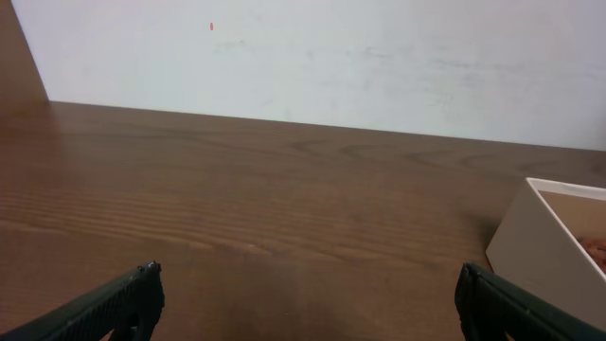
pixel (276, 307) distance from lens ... 10.8 inches
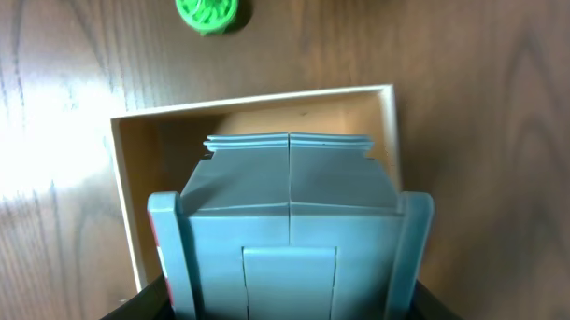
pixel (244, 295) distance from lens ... 2.8 inches
